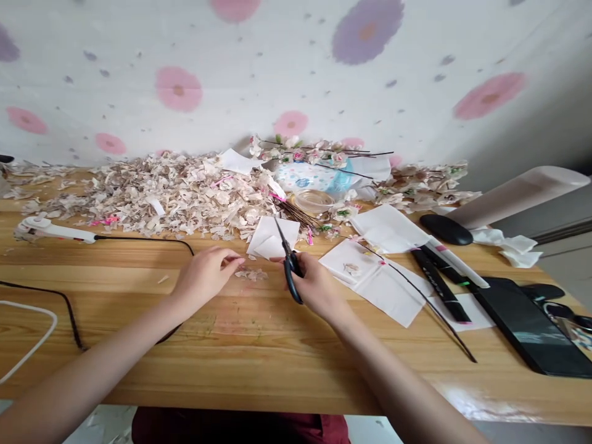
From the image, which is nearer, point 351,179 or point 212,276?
point 212,276

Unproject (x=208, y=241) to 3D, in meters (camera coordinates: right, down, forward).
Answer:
(-0.174, 0.053, 0.358)

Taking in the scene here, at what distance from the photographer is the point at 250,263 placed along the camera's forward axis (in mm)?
357

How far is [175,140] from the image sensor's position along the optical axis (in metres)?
0.419

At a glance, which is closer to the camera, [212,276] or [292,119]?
[212,276]

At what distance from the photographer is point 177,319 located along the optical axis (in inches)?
8.07

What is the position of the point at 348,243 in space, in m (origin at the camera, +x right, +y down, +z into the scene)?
(0.093, 0.057, 0.438)

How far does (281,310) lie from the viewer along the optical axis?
315 mm

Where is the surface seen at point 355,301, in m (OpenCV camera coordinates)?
(0.086, 0.168, 0.357)

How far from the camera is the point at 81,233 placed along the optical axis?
0.872 ft

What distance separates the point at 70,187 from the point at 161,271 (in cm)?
42.2

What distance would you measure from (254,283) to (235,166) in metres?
0.312

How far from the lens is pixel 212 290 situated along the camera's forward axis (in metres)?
0.241

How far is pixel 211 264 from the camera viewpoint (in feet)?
0.807

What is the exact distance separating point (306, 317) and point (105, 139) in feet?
2.226

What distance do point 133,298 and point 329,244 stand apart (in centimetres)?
37.5

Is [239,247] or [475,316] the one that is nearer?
[239,247]

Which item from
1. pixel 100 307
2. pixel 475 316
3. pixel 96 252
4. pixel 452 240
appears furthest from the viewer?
pixel 452 240

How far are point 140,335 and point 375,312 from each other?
33.3cm

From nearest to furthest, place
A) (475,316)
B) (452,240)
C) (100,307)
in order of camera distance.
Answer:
(100,307) < (475,316) < (452,240)

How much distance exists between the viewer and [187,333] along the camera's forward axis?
24.8 centimetres

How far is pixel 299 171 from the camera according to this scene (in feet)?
1.500

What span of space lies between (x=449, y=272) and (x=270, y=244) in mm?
324
